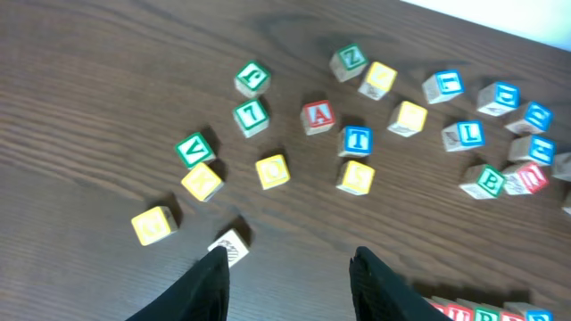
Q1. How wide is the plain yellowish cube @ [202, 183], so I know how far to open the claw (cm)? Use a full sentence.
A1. To grasp the plain yellowish cube @ [202, 183], the gripper must open about 3.4cm.

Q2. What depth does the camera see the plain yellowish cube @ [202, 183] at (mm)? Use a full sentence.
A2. Along the camera's viewing axis, the plain yellowish cube @ [202, 183] is 302mm out.

